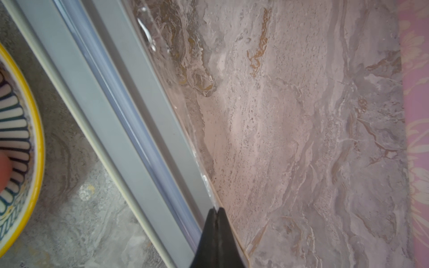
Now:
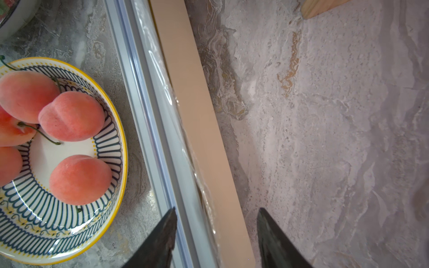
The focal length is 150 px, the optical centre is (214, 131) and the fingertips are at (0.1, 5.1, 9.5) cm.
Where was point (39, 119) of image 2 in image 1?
out of view
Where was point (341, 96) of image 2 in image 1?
[297, 83]
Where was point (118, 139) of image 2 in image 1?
[23, 111]
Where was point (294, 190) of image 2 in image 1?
[255, 168]
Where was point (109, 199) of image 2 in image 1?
[8, 203]
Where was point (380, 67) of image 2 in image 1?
[325, 61]
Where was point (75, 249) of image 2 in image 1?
out of view
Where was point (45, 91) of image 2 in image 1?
out of view
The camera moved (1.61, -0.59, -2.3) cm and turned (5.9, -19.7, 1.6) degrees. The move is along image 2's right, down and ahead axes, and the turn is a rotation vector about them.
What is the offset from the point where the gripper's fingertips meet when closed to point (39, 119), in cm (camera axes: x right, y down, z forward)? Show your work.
Same point in image 1: out of view, so can't triangulate
Depth by eye ≈ 14.0 cm
Right of the camera = (x − centre x) × depth / focal length = (39 − 214) × 14.0 / 150 = -16.3 cm
Down from the camera = (y − centre y) × depth / focal length = (119 − 131) × 14.0 / 150 = -1.1 cm
Offset = (right, down, depth) − fingertips = (-16.3, -1.1, 14.0) − (0.1, 5.1, 9.5) = (-16.4, -6.2, 4.5) cm
Between the fingers? no
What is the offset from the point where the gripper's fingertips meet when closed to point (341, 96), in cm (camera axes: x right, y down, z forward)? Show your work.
Same point in image 1: (297, 83)
Lens distortion: small
Corrected for the turn = (297, 83) rotated by (-5.9, 19.7, -1.6) degrees = (378, 84)
Shift in x = 378 − 341 = 37 px
Pixels from centre = 378 − 214 = 164 px
Depth = (focal length × move right − pixels from centre × move ahead) / shift = (150 × 1.61 − 164 × (-2.3)) / 37 = (241.5 − (-377.2)) / 37 = 618.7 / 37 = 16.7 cm
Right of the camera ≈ 14.1 cm
Down from the camera ≈ -3.6 cm
Offset = (right, down, depth) − fingertips = (14.1, -3.6, 16.7) − (0.1, 5.1, 9.5) = (14.0, -8.7, 7.2) cm
Between the fingers? no
